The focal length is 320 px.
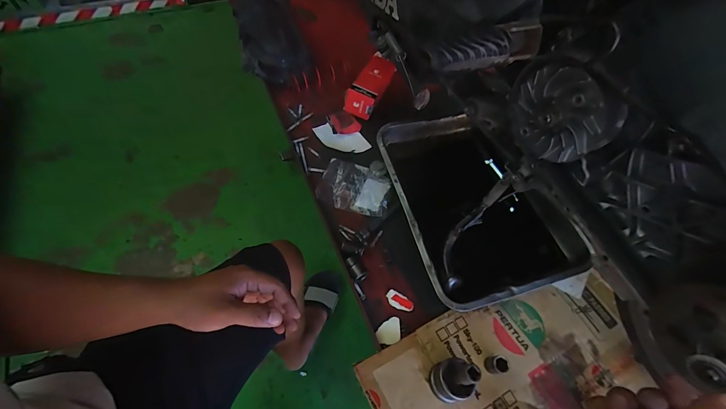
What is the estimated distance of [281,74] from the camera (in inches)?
29.70

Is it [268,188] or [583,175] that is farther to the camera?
[268,188]

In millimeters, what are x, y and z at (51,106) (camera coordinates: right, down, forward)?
(-1352, -423, 1395)

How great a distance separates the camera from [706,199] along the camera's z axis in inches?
12.20

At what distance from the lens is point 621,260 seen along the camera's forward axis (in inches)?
15.16

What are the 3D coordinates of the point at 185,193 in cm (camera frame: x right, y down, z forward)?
(-68.5, -4.1, 124.0)

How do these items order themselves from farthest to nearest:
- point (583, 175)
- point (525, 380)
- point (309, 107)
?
point (309, 107) → point (525, 380) → point (583, 175)

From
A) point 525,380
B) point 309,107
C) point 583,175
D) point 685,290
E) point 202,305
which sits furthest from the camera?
point 309,107

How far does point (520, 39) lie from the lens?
28.3 centimetres

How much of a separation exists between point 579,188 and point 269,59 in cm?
68.5

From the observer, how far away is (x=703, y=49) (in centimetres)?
20.0

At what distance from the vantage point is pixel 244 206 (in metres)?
1.198

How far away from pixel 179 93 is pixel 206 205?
0.676m

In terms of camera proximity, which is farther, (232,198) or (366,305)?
(232,198)

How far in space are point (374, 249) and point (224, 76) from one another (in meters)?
1.328

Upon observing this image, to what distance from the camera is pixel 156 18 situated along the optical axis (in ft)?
5.681

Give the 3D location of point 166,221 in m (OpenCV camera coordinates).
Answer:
(-0.686, 0.060, 1.124)

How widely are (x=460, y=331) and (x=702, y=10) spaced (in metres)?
0.455

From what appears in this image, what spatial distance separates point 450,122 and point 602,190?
0.359 meters

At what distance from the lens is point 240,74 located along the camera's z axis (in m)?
1.494

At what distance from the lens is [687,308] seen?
274 mm

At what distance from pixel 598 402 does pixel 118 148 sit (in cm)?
175.2

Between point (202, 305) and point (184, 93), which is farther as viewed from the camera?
point (184, 93)
